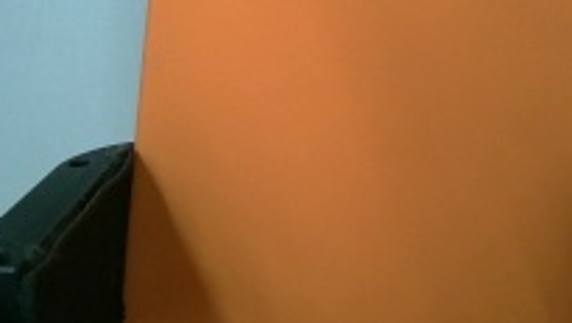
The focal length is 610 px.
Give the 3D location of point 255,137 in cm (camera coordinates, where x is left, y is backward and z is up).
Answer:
(0.4, -8.0, 0.3)

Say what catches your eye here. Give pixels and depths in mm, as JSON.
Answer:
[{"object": "case", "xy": [375, 79], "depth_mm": 80}]

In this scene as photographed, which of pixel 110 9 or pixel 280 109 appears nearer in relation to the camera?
pixel 280 109

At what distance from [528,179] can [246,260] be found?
0.038m

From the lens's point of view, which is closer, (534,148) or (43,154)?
(534,148)

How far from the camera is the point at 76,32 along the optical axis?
16.1 cm

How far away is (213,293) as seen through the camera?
0.078 meters

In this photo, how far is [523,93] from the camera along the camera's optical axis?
3.12 inches

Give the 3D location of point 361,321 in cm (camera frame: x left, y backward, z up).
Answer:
(-0.9, -7.6, -2.0)

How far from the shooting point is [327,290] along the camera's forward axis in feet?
0.250

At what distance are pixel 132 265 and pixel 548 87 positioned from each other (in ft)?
0.196

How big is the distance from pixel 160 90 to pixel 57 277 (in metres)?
0.030

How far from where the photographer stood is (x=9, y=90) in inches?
6.26

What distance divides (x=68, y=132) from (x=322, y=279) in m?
0.102

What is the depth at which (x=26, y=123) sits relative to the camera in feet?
0.515

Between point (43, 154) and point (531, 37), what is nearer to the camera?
point (531, 37)

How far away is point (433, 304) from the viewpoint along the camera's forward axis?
75 mm

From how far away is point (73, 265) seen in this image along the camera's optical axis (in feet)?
0.220
